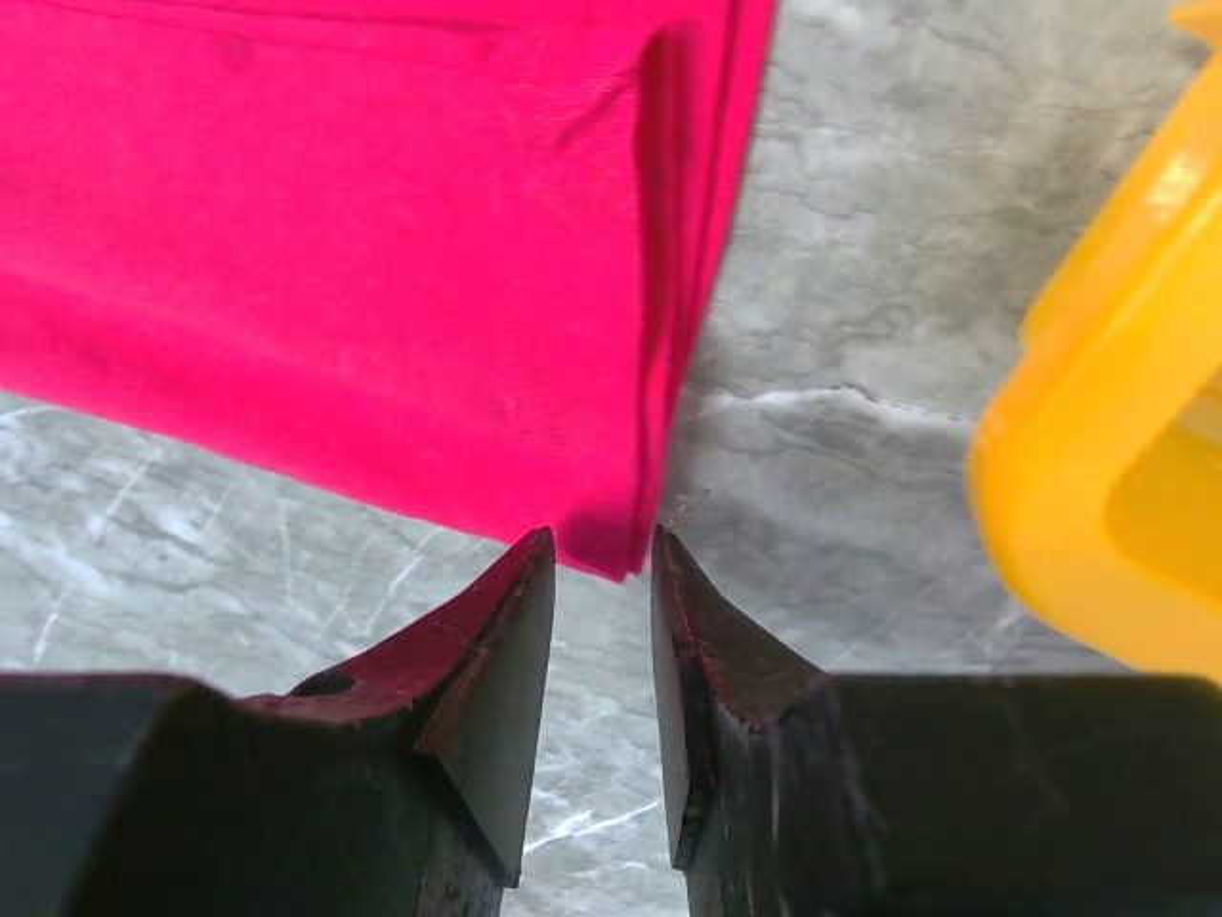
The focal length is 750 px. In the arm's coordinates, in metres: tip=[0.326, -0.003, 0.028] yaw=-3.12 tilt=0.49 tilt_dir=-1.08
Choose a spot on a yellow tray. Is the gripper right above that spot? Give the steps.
Yellow tray: pixel (1096, 449)
Where the gripper would land: (615, 516)
Gap right in the image ≈ 0.066 m
Gap up in the image ≈ 0.050 m
Image right, in the arm's axes = (cos(yaw), sin(yaw)) = (cos(-3.12), sin(-3.12)) = (-1.000, -0.022)
Image up, in the arm's axes = (-sin(yaw), cos(yaw)) = (0.022, -1.000)
Move = gap right × image right + gap up × image up = 0.066 × (-1.000, -0.022) + 0.050 × (0.022, -1.000) = (-0.065, -0.051) m
Goal = tip + move = (0.326, -0.003) + (-0.065, -0.051) = (0.261, -0.054) m
Distance to move = √((-0.065)² + (-0.051)²) = 0.083 m
Lined up (within 0.02 m)? 0.083 ≥ 0.02, so no
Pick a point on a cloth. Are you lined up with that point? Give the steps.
Cloth: pixel (384, 253)
Where the gripper would land: (615, 516)
Gap right in the image ≈ -0.046 m
Gap up in the image ≈ 0.054 m
Image right, in the arm's axes = (cos(yaw), sin(yaw)) = (cos(-3.12), sin(-3.12)) = (-1.000, -0.022)
Image up, in the arm's axes = (-sin(yaw), cos(yaw)) = (0.022, -1.000)
Move = gap right × image right + gap up × image up = -0.046 × (-1.000, -0.022) + 0.054 × (0.022, -1.000) = (0.047, -0.053) m
Goal = tip + move = (0.326, -0.003) + (0.047, -0.053) = (0.373, -0.056) m
Distance to move = √(0.047² + (-0.053)²) = 0.071 m
Lined up (within 0.02 m)? 0.071 ≥ 0.02, so no
